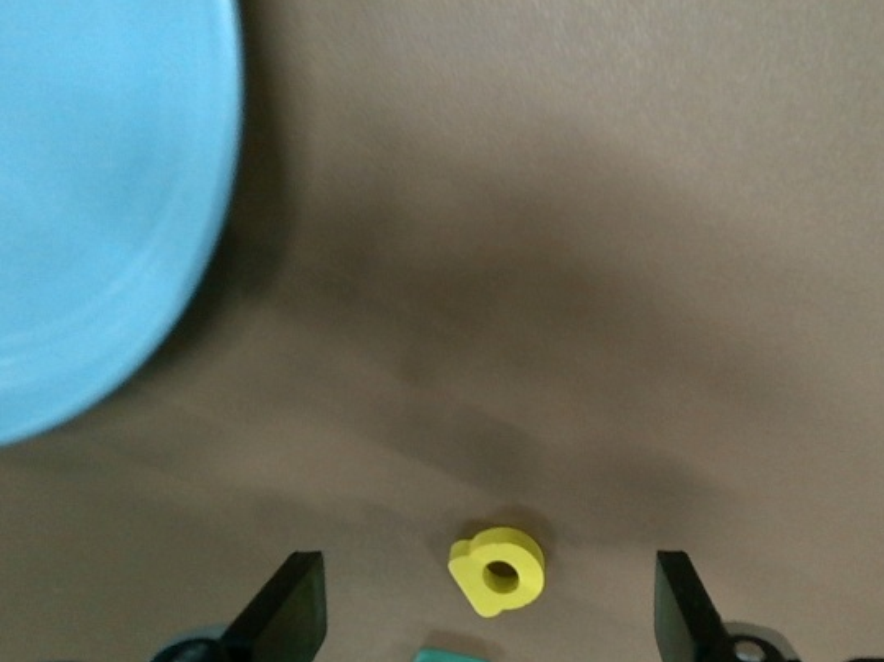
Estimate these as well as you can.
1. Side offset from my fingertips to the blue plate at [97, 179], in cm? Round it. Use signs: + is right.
-9
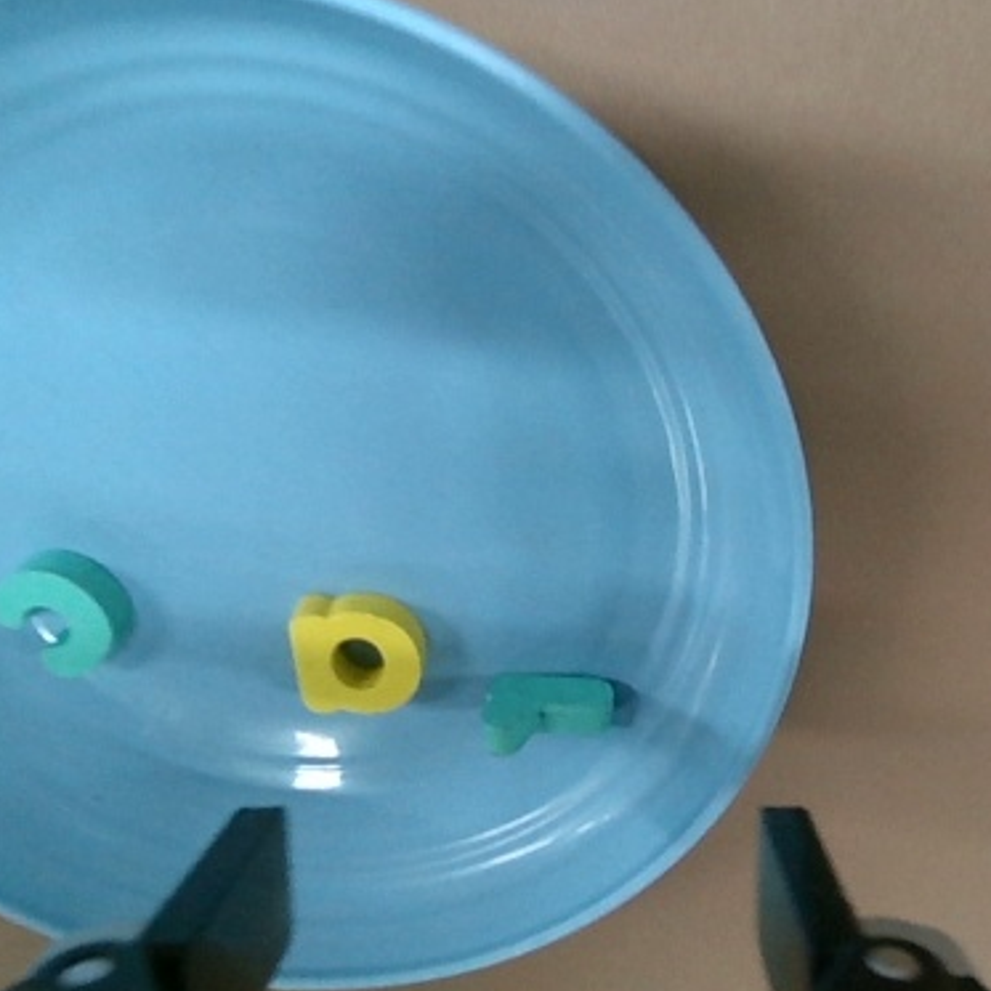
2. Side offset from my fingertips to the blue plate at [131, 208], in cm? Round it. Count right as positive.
-7
